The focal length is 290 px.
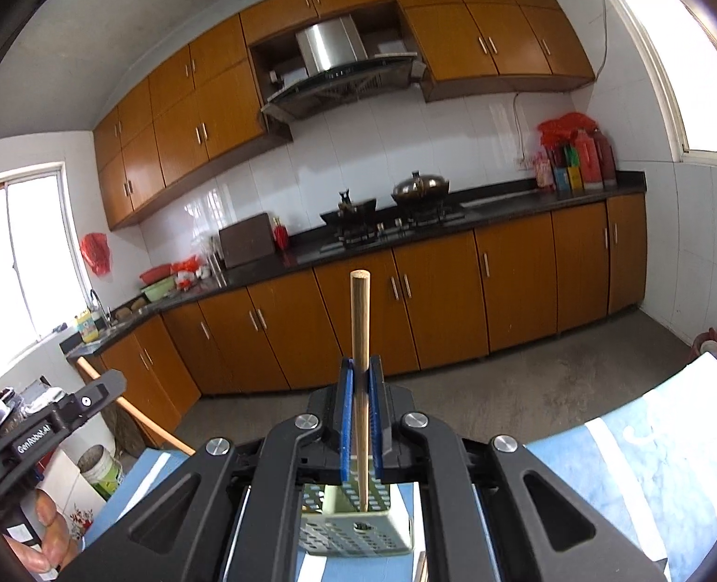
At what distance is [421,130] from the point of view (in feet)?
5.211

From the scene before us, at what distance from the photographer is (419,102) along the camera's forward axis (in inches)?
59.95

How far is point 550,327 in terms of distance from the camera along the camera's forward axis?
51.89 inches

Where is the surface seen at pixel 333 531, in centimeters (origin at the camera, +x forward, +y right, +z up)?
(20.2, -2.4, -22.8)

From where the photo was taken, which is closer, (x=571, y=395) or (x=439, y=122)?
(x=571, y=395)

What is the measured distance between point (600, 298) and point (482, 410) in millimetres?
951

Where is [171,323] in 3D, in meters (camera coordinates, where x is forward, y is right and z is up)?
(1.620, -1.247, -0.217)

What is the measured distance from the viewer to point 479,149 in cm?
157.3

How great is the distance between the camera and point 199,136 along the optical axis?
1.379 m

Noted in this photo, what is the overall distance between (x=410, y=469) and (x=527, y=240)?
1.393 metres

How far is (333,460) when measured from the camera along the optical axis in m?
0.068

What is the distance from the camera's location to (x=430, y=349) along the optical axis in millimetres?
1448

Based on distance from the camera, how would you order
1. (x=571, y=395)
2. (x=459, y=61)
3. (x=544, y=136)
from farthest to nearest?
(x=544, y=136) → (x=459, y=61) → (x=571, y=395)

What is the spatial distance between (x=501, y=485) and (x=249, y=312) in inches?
61.79

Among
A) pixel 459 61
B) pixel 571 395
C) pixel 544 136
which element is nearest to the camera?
pixel 571 395

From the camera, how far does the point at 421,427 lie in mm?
74

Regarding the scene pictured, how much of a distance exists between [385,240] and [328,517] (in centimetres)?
119.9

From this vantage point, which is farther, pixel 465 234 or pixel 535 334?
pixel 535 334

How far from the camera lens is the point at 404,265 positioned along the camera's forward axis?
1.305 meters

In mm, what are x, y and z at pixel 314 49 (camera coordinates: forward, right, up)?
(1188, -253, 1362)

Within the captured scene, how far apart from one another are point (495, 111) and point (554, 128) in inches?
16.26

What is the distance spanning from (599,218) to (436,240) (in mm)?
926

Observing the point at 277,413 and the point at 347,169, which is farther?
the point at 347,169
